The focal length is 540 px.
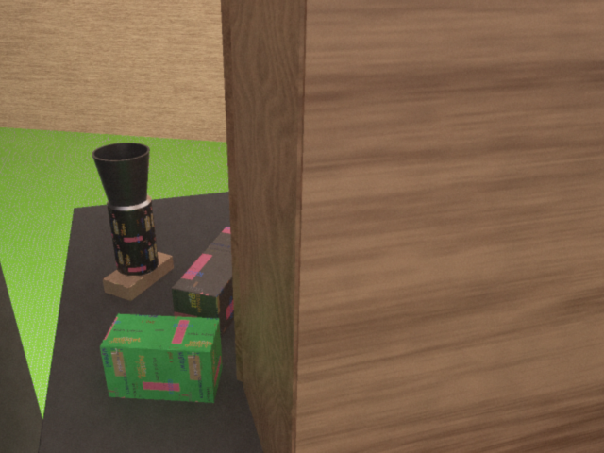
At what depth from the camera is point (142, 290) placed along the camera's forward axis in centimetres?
84.3

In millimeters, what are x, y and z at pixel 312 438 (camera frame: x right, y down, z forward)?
(9, 173, 444)

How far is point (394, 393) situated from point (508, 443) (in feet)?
0.54

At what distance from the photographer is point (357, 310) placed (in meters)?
0.40

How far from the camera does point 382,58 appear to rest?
1.037 feet

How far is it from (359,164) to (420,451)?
29.5 cm

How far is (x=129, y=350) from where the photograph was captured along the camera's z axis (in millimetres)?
611

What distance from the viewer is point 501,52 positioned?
1.110 feet

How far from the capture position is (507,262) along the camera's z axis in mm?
421

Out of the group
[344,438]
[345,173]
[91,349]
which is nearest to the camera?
[345,173]

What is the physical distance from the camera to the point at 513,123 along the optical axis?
365 mm

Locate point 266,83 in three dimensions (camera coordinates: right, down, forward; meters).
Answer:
(-0.025, -0.101, 0.380)

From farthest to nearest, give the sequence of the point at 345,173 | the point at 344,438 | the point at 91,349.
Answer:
1. the point at 91,349
2. the point at 344,438
3. the point at 345,173

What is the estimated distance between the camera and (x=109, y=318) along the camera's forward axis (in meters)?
0.78

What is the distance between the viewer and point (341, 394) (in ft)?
1.41

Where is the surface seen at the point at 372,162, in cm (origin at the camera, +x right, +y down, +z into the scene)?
(4.4, -4.0, 34.5)

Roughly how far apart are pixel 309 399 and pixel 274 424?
103 millimetres

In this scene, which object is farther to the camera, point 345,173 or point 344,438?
point 344,438

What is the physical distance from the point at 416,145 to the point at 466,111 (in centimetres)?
3.8

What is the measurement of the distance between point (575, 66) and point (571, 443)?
0.40 meters

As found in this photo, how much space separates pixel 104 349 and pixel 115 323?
0.04m
